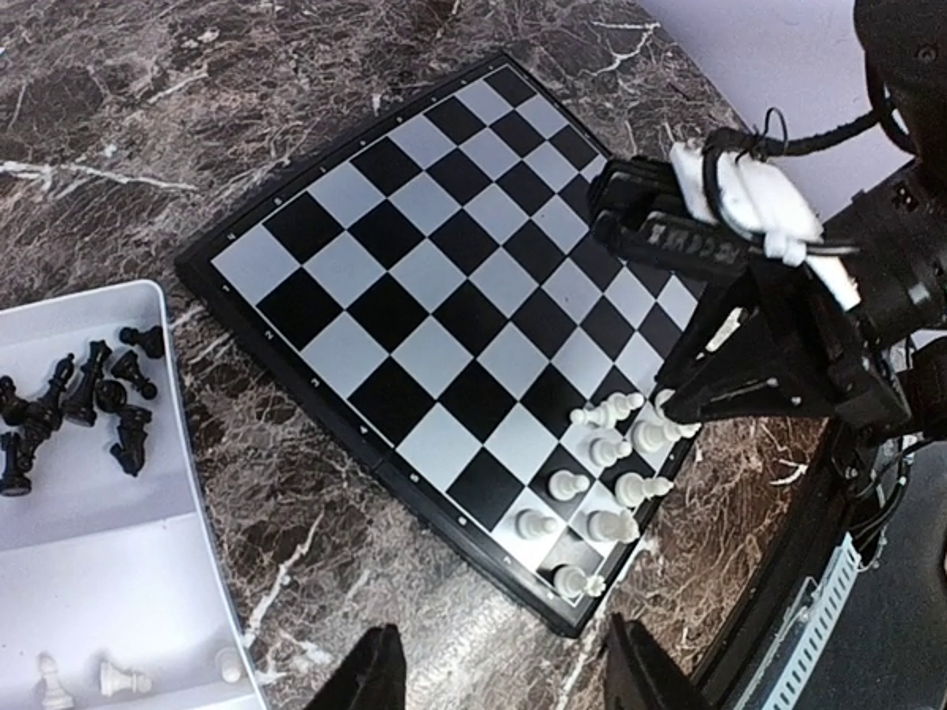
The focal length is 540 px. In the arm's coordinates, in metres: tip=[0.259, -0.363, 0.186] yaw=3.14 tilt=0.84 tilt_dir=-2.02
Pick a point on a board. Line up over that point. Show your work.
Board: pixel (422, 287)
Where the gripper would land: (346, 578)
Error right in the image ≈ 0.029 m
Error up in the image ≈ 0.147 m
Image right, in the arm's axes = (cos(yaw), sin(yaw)) = (cos(3.14), sin(3.14)) = (-1.000, 0.002)
Image up, in the arm's axes = (-sin(yaw), cos(yaw)) = (-0.002, -1.000)
Move = error right · image right + error up · image up = 0.029 · (-1.000, 0.002) + 0.147 · (-0.002, -1.000) = (-0.029, -0.147) m
New position = tip + move = (0.259, -0.363) + (-0.029, -0.147) = (0.230, -0.510) m
Length of the move = √((-0.029)² + (-0.147)²) = 0.150 m
Already lined up (within 0.02 m)? 0.150 ≥ 0.02, so no
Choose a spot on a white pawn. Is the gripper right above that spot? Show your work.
White pawn: pixel (535, 525)
Where the gripper would land: (346, 578)
Error right in the image ≈ 0.087 m
Error up in the image ≈ 0.026 m
Image right, in the arm's axes = (cos(yaw), sin(yaw)) = (cos(3.14), sin(3.14)) = (-1.000, 0.002)
Image up, in the arm's axes = (-sin(yaw), cos(yaw)) = (-0.002, -1.000)
Move = error right · image right + error up · image up = 0.087 · (-1.000, 0.002) + 0.026 · (-0.002, -1.000) = (-0.087, -0.026) m
New position = tip + move = (0.259, -0.363) + (-0.087, -0.026) = (0.172, -0.389) m
Length of the move = √((-0.087)² + (-0.026)²) = 0.091 m
Lined up (within 0.02 m)? 0.091 ≥ 0.02, so no
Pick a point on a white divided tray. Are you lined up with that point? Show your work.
White divided tray: pixel (111, 576)
Where the gripper would land: (346, 578)
Error right in the image ≈ -0.114 m
Error up in the image ≈ -0.008 m
Image right, in the arm's axes = (cos(yaw), sin(yaw)) = (cos(3.14), sin(3.14)) = (-1.000, 0.002)
Image up, in the arm's axes = (-sin(yaw), cos(yaw)) = (-0.002, -1.000)
Move = error right · image right + error up · image up = -0.114 · (-1.000, 0.002) + (-0.008) · (-0.002, -1.000) = (0.114, 0.008) m
New position = tip + move = (0.259, -0.363) + (0.114, 0.008) = (0.373, -0.355) m
Length of the move = √(0.114² + 0.008²) = 0.114 m
Lined up (within 0.02 m)? 0.114 ≥ 0.02, so no
